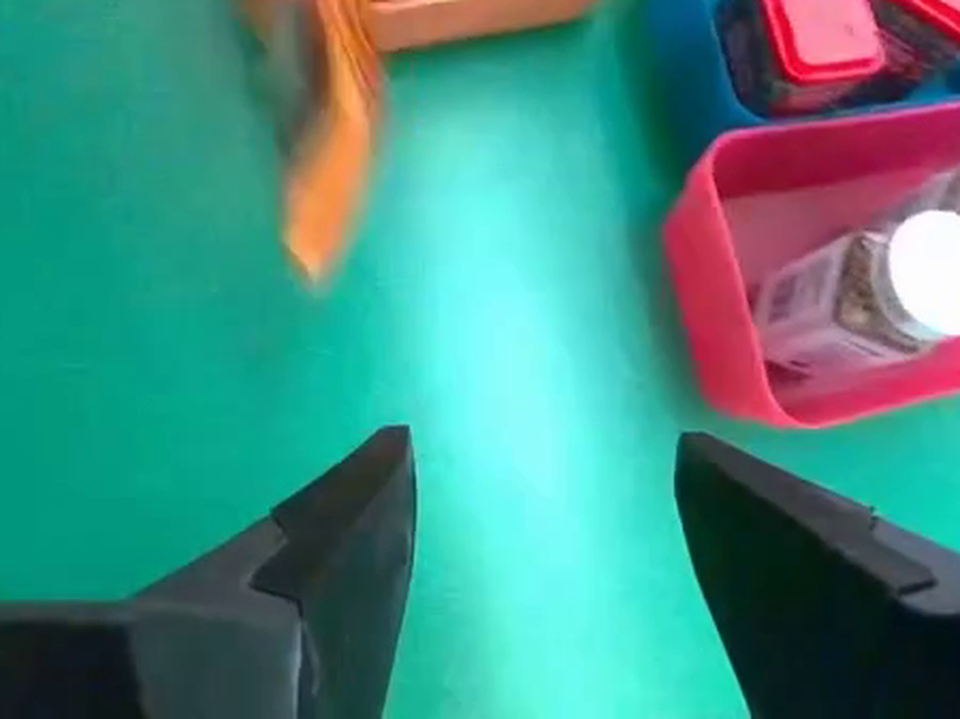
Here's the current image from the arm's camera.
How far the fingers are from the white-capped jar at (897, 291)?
20 cm
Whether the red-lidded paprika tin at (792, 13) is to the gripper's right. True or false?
True
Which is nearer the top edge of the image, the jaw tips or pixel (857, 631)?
The jaw tips
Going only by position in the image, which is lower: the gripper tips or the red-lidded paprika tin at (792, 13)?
The gripper tips
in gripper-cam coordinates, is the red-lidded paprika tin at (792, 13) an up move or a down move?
Up
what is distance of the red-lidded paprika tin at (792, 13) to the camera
29 cm
